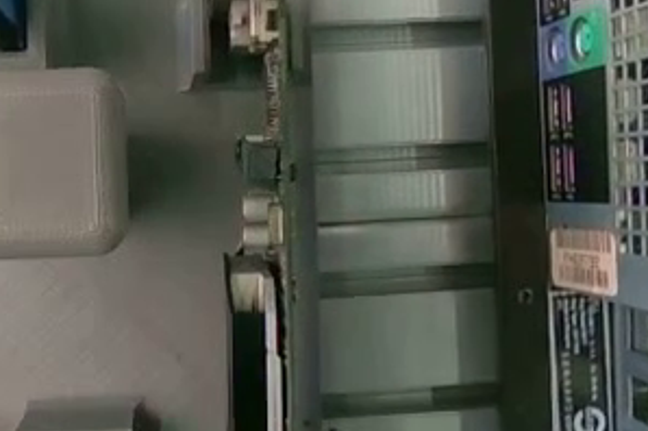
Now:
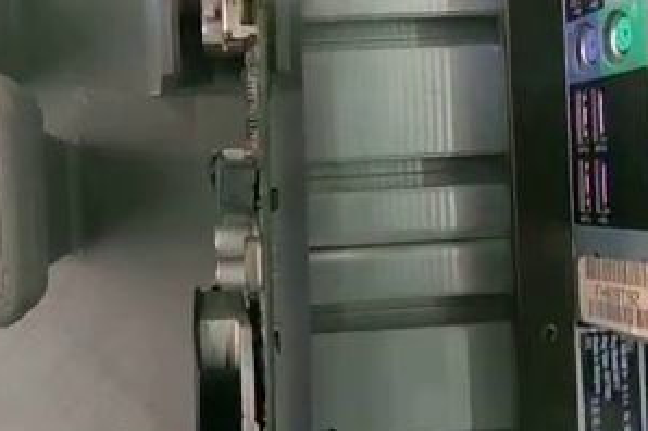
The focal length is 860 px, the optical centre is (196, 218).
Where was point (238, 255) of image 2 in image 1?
[262, 220]
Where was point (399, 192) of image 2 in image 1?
[395, 175]
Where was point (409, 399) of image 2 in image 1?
[405, 356]
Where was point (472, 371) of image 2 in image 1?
[460, 331]
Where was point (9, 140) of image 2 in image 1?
[109, 117]
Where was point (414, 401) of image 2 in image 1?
[409, 358]
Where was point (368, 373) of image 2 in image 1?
[369, 333]
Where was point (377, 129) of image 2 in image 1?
[376, 120]
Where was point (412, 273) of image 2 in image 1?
[407, 245]
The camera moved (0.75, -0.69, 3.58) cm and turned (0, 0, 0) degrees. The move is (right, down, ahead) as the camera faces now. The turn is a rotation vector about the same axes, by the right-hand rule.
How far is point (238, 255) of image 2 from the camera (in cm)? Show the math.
In image 1: (262, 220)
Lens distortion: small
With the camera's turn undone = (262, 220) rotated by (0, 0, 0) degrees = (262, 220)
Parallax in y = 220 - 255 = -35 px
Pixels from centre = 220 - 218 = 2 px
Depth = (focal length * move down - pixels from centre * move ahead) / parallax = (860 * (-0.69) - 2 * 3.58) / (-35) = (-593.4 - 7.16) / (-35) = -600.56 / (-35) = 17.2 cm
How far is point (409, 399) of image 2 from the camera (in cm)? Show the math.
In image 1: (405, 356)
Lens distortion: small
With the camera's turn undone = (405, 356) rotated by (0, 0, 0) degrees = (405, 356)
Parallax in y = 356 - 399 = -43 px
Pixels from centre = 356 - 218 = 138 px
Depth = (focal length * move down - pixels from centre * move ahead) / parallax = (860 * (-0.69) - 138 * 3.58) / (-43) = (-593.4 - 494.04) / (-43) = -1087.44 / (-43) = 25.3 cm
